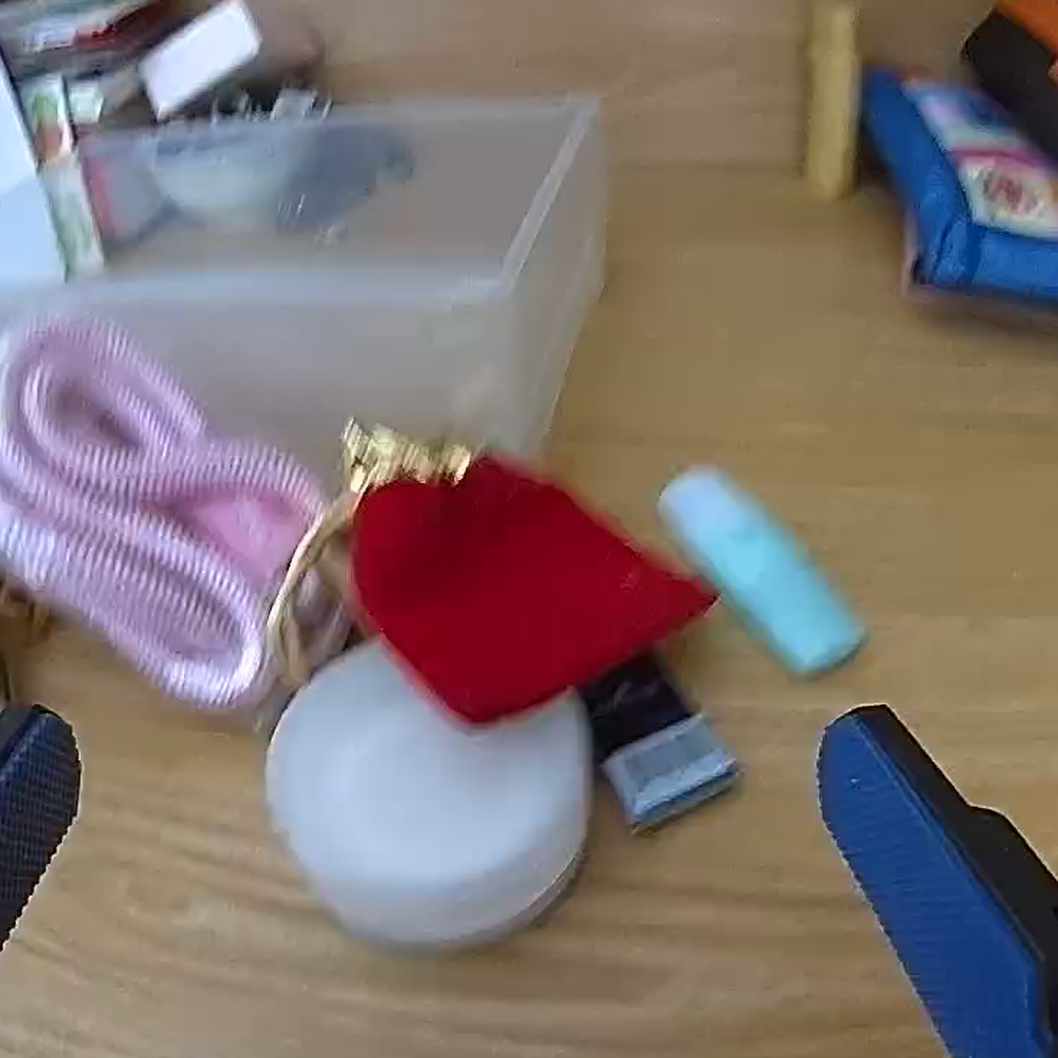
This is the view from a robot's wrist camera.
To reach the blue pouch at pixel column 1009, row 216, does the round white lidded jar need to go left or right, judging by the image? Right.
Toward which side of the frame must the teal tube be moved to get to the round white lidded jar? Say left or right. Left.
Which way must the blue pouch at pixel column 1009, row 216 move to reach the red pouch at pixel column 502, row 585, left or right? Left.
